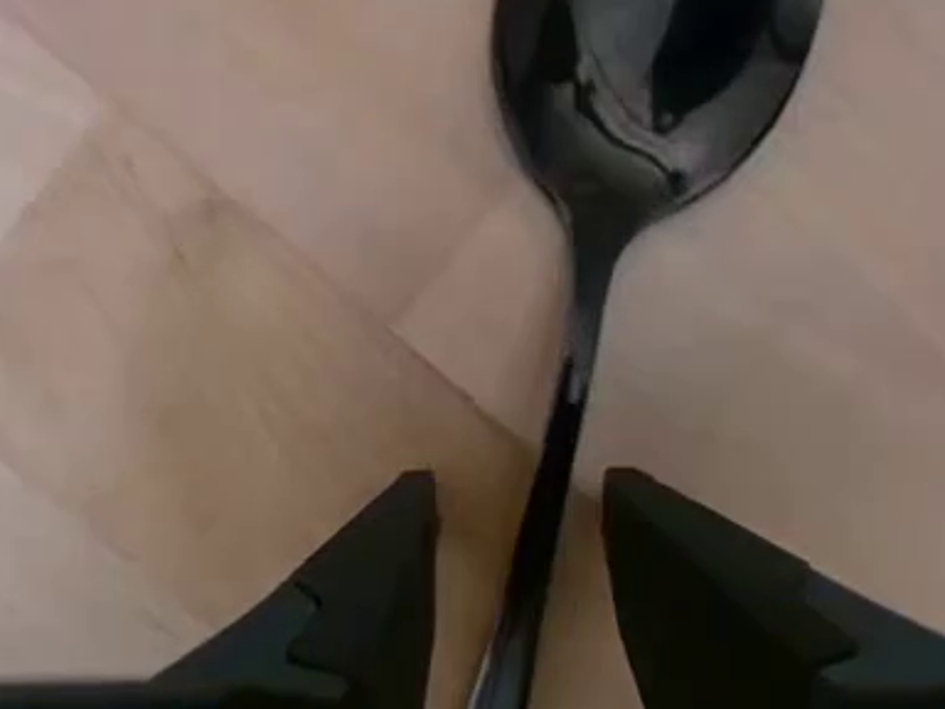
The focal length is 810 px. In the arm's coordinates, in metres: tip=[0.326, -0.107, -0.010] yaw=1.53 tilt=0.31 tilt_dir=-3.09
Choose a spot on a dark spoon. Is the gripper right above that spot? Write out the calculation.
Dark spoon: pixel (655, 20)
Going straight down, the gripper lands at: (531, 511)
Offset right in the image: about 0.014 m
Offset up in the image: about 0.063 m
Image right, in the arm's axes = (cos(yaw), sin(yaw)) = (cos(1.53), sin(1.53)) = (0.041, 0.999)
Image up, in the arm's axes = (-sin(yaw), cos(yaw)) = (-0.999, 0.041)
Move = offset right * image right + offset up * image up = 0.014 * (0.041, 0.999) + 0.063 * (-0.999, 0.041) = (-0.062, 0.017) m
New position = tip + move = (0.326, -0.107) + (-0.062, 0.017) = (0.264, -0.090) m
Length of the move = sqrt((-0.062)^2 + 0.017^2) = 0.064 m
Lined up (within 0.02 m)? 0.064 >= 0.02, so no
